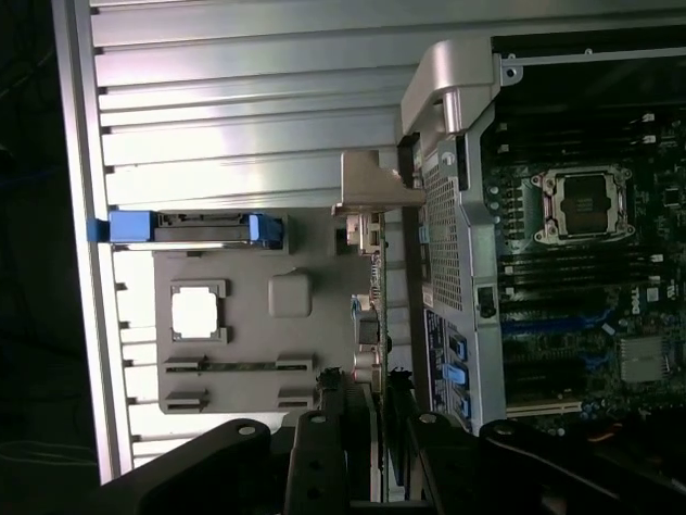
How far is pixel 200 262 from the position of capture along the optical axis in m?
0.430

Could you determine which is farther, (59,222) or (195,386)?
(59,222)

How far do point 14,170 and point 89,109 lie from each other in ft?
3.589

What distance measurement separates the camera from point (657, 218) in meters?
0.426

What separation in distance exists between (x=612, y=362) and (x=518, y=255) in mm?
146

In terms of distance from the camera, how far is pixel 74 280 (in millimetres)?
1252

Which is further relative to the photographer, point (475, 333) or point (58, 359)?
point (58, 359)

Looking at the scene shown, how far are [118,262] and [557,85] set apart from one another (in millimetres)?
434

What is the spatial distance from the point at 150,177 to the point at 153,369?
19.9 cm

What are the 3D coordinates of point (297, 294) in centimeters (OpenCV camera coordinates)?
(-3.1, 2.6, 29.4)

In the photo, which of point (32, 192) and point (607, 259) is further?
point (32, 192)

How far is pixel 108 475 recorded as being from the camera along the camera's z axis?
44.0cm

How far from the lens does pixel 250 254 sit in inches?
17.02

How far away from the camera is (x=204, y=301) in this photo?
0.417m

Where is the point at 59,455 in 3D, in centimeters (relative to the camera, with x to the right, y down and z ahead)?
(-86.9, 60.7, 128.0)

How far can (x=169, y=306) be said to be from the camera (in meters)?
0.426

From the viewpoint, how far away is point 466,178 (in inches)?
11.37

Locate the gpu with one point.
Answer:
[373,312]
